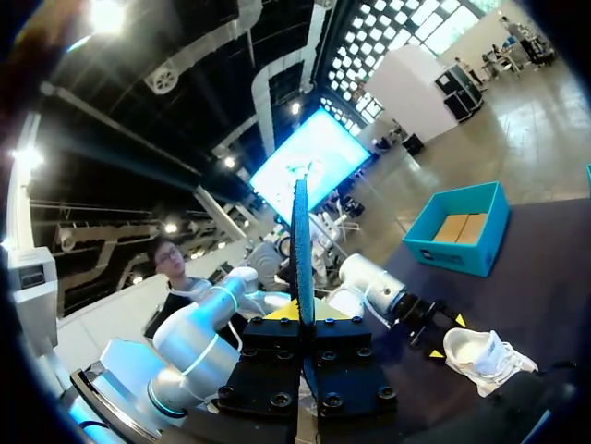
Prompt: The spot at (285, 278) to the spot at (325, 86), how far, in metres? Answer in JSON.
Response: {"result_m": 6.93}

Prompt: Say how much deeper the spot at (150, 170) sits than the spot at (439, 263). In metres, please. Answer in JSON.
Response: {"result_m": 2.98}

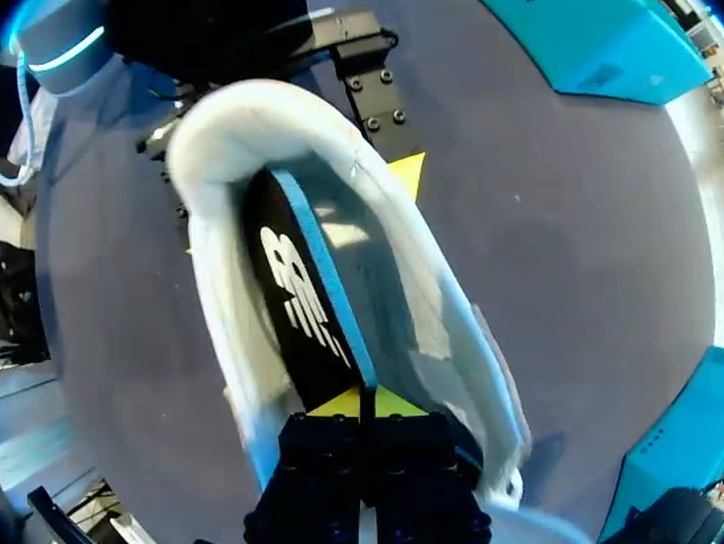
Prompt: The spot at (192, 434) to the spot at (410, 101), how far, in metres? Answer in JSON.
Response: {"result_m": 0.31}

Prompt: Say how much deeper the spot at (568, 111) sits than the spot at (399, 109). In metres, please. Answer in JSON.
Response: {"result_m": 0.06}

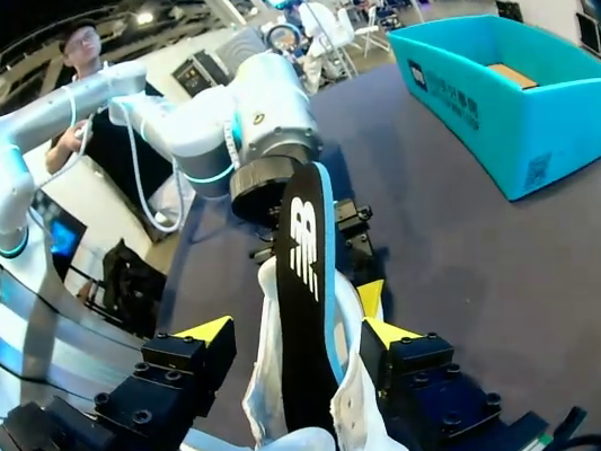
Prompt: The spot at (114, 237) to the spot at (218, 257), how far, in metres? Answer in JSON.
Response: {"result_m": 2.92}

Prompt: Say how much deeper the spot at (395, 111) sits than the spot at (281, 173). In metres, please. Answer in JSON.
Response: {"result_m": 0.23}

